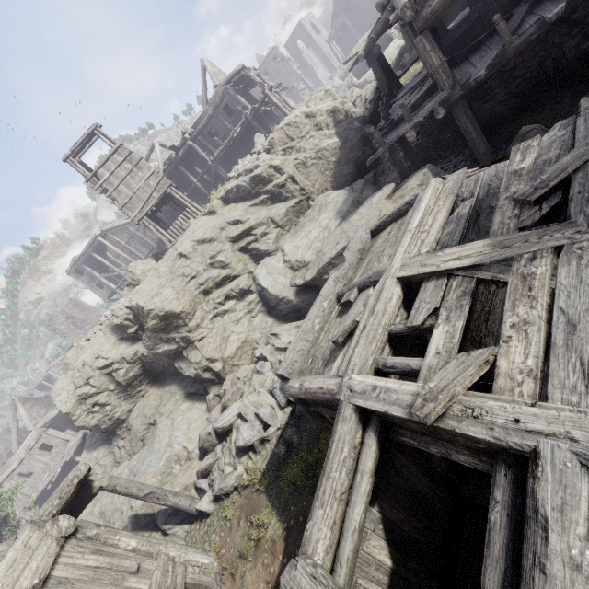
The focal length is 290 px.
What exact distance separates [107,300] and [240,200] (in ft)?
107

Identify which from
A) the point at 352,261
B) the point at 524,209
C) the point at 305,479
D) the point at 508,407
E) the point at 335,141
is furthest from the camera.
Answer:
the point at 335,141

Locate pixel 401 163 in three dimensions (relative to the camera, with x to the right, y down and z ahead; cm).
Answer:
(394, -481, 1081)

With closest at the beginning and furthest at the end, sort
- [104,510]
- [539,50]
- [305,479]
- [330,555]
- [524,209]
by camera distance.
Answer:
1. [330,555]
2. [524,209]
3. [305,479]
4. [539,50]
5. [104,510]

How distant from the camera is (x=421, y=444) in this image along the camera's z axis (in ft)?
11.1

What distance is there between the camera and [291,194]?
1600 centimetres

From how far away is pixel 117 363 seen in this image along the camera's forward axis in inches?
580

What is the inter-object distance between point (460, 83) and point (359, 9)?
169 feet

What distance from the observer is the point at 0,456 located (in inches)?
1684

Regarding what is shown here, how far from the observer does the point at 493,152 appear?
10.3 m

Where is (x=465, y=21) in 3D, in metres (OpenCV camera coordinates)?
(5.53, -8.85, 9.55)

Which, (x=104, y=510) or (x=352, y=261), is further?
(x=104, y=510)

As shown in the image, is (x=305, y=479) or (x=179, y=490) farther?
(x=179, y=490)

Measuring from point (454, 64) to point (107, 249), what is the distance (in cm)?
4186

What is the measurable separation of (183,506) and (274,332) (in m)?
6.58

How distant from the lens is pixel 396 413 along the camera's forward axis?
3.25m

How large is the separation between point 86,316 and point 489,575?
5782 cm

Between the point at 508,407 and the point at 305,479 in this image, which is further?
the point at 305,479

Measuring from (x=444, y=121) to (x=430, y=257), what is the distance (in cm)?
1393

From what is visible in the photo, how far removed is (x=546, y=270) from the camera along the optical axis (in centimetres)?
300

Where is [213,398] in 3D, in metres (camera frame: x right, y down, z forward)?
(-3.60, 4.58, 13.03)

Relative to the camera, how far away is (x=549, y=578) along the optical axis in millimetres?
1839

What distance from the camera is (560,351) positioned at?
246 centimetres
